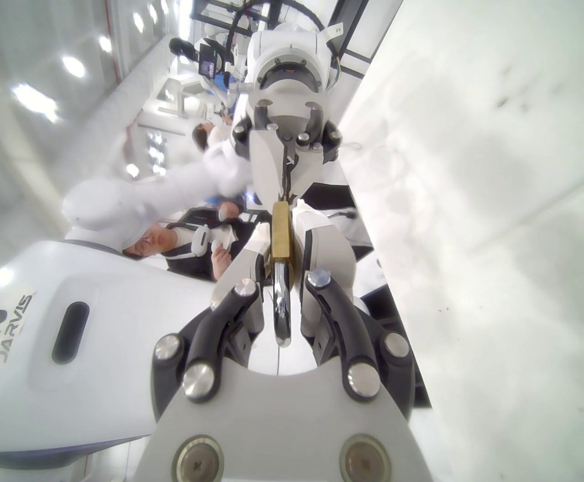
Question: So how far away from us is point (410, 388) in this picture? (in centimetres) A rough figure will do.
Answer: I'd estimate 6 cm.

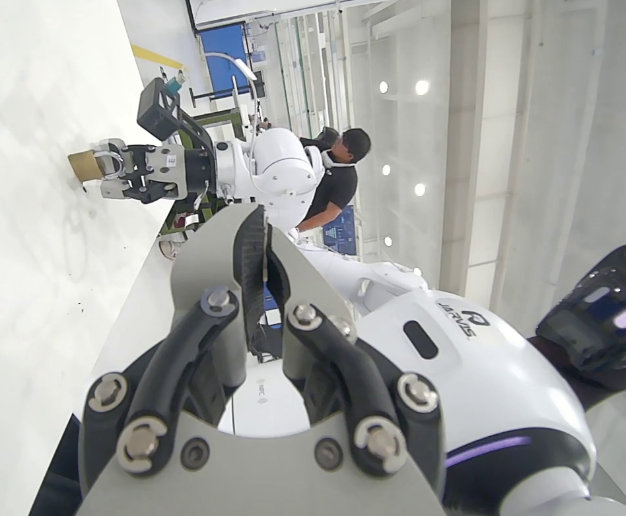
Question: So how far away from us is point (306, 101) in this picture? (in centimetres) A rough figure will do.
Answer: I'd estimate 550 cm.

